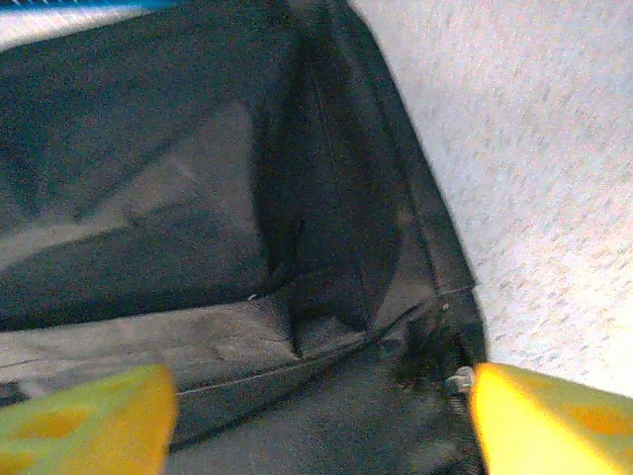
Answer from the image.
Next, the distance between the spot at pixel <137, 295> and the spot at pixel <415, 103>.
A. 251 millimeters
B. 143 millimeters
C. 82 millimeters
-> A
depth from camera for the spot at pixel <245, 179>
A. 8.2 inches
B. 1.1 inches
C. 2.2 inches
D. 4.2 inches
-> A
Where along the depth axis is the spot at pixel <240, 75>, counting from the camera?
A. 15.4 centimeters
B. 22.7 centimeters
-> B
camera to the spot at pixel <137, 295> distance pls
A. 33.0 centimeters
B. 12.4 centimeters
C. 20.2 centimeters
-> C
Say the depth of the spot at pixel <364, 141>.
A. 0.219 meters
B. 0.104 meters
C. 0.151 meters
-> A
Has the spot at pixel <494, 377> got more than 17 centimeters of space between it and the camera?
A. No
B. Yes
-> A
